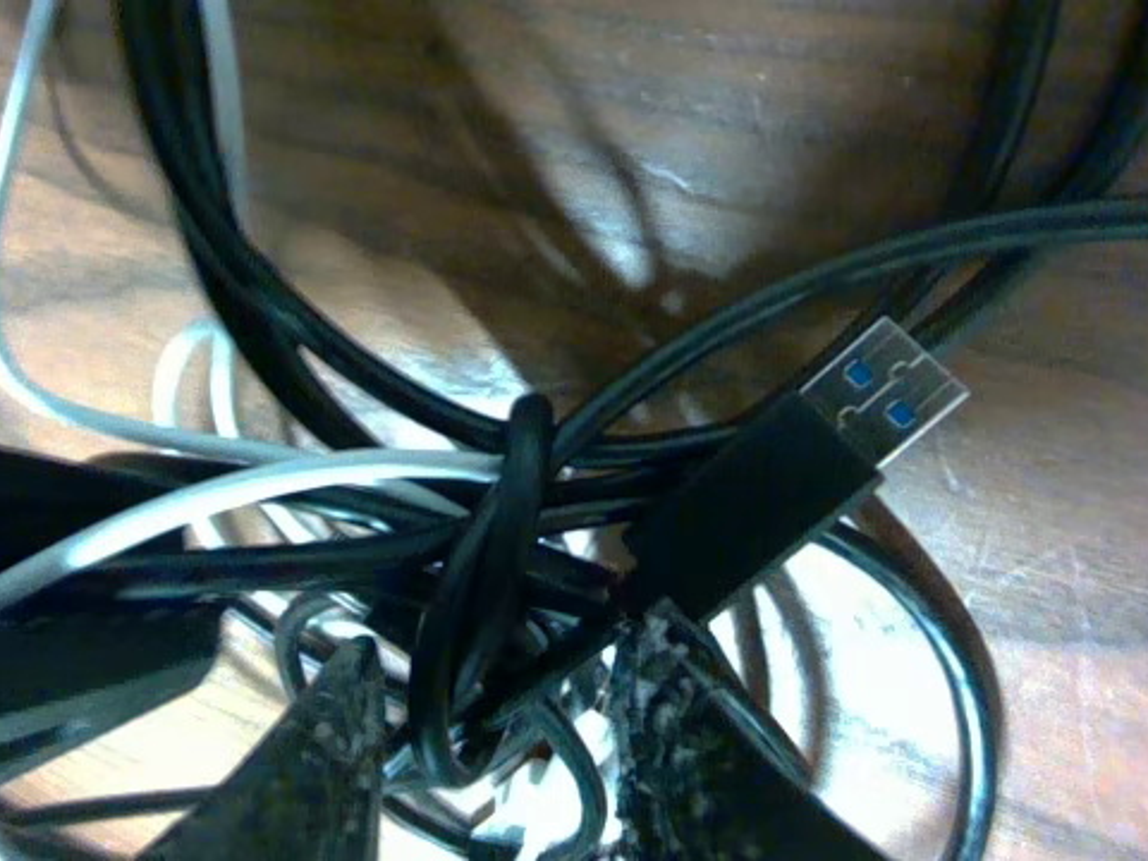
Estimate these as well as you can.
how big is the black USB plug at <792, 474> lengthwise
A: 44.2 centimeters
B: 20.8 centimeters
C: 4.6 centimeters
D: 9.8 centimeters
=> C
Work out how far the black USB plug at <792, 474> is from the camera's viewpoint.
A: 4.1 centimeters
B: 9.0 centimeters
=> B
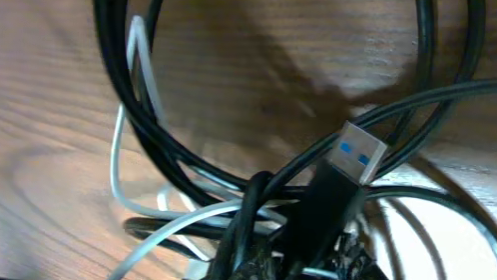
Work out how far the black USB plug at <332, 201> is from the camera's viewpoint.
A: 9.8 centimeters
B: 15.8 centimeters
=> A
